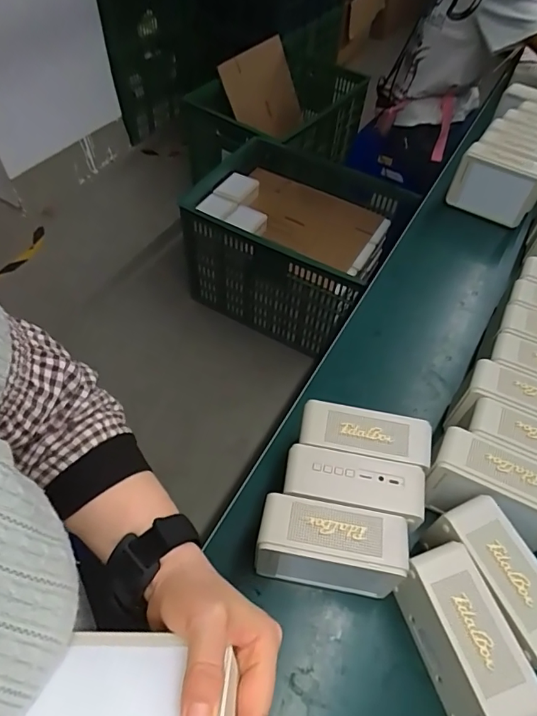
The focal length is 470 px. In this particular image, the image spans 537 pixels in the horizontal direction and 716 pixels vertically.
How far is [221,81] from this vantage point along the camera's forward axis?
197.8 cm

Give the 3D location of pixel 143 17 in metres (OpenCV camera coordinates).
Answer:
(-0.534, -1.453, 2.020)

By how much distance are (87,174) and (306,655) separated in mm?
2251

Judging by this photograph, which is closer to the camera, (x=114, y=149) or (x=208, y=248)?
(x=208, y=248)

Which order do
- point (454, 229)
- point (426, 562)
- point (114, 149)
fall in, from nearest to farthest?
point (426, 562), point (454, 229), point (114, 149)

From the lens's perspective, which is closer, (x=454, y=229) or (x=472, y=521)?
(x=472, y=521)

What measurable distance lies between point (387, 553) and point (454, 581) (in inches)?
2.38

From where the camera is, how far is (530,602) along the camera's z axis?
1.336 ft

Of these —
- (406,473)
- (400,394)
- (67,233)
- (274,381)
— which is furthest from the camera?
(67,233)

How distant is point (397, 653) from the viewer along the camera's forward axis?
0.480m

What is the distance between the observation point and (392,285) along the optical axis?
0.790 meters

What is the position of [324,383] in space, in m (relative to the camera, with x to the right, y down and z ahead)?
(0.083, 0.038, 0.709)

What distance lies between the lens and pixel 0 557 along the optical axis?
0.736 ft

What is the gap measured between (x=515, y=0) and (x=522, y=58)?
0.128m

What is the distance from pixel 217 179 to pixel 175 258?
0.379 metres

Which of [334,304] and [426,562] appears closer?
[426,562]

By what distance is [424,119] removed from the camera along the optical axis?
140.4 cm

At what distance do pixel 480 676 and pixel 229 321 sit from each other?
1493mm

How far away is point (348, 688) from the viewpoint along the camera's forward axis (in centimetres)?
45.4

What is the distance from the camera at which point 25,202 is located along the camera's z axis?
77.50 inches

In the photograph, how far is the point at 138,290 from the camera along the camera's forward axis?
1.985 meters

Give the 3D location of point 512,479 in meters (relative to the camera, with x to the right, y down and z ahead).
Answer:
(0.244, 0.122, 0.474)

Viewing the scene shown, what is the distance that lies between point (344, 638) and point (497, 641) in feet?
0.508
